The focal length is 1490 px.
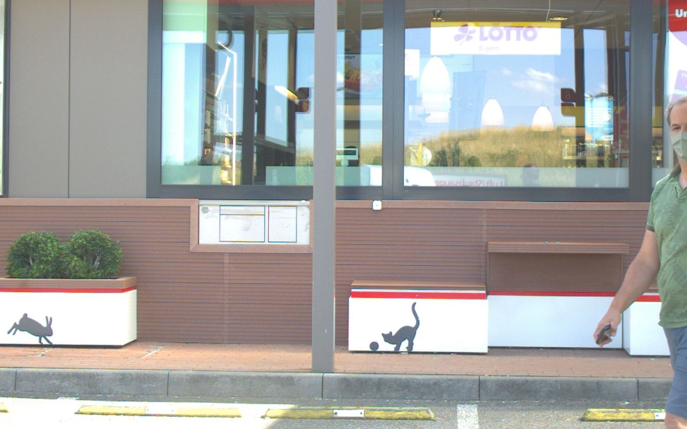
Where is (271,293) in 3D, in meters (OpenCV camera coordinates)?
(-0.55, 0.59, 11.33)

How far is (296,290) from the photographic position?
11285 mm

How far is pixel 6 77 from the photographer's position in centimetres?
1148

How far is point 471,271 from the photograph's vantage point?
11208 millimetres

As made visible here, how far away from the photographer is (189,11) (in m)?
11.5

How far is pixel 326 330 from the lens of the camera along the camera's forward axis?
9.69m

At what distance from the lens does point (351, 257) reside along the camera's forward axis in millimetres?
11272

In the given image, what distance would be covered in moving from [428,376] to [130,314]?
2436 millimetres

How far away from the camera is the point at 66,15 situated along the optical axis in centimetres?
1146

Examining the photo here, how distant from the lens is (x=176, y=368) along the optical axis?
10.0 metres

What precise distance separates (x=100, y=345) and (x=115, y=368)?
95 cm

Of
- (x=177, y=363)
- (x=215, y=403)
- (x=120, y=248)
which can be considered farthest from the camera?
(x=120, y=248)

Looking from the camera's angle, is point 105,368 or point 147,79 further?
point 147,79

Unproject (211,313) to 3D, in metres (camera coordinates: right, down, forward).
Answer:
(-1.01, 0.75, 11.34)

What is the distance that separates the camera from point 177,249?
11312mm

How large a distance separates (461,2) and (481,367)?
186 inches

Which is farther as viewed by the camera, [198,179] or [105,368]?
[198,179]

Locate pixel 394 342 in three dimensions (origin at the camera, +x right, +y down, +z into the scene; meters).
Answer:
(0.36, 0.92, 10.75)

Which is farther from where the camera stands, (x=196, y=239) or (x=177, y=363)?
(x=196, y=239)

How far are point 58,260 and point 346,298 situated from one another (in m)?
2.49

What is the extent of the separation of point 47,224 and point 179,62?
5.26ft

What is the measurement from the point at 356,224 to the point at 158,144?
5.41 feet

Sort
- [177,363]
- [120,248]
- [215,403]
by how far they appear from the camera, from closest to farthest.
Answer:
[215,403] < [177,363] < [120,248]
